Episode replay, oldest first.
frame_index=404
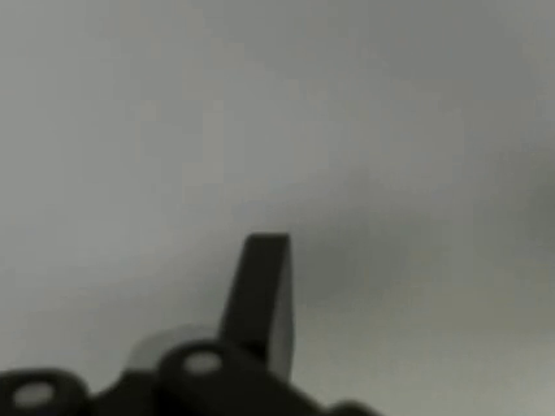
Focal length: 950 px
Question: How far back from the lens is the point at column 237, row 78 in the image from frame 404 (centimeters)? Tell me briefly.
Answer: It's about 22.4cm away.

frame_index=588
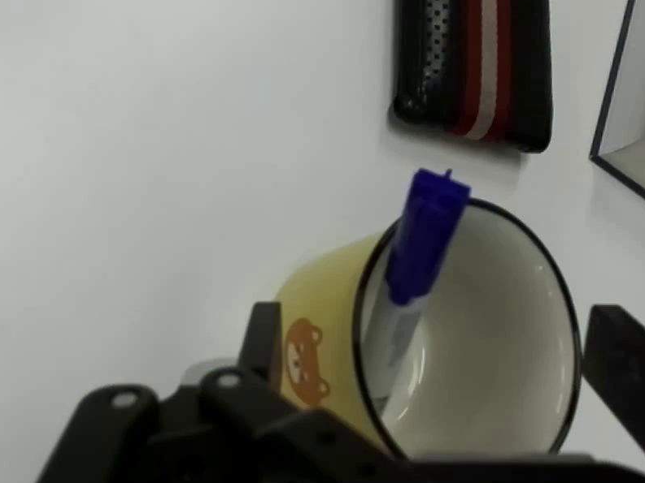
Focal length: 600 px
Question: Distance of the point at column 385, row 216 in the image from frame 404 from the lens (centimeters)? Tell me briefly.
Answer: 23.8cm from the camera.

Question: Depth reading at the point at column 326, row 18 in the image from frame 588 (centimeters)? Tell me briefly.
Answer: It's about 28.9cm away.

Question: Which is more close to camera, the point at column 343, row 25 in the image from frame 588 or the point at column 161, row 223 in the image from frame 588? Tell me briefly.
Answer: the point at column 161, row 223 in the image from frame 588

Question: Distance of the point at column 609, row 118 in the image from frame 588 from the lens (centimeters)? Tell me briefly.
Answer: The point at column 609, row 118 in the image from frame 588 sits about 36.1cm away.

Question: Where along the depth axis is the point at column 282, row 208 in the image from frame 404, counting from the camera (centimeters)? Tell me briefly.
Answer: About 23.8cm from the camera.

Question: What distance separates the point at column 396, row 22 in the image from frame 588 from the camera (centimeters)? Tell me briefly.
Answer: Maybe 30.7cm.

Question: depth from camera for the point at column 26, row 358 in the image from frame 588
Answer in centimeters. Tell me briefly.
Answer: Maybe 21.2cm.

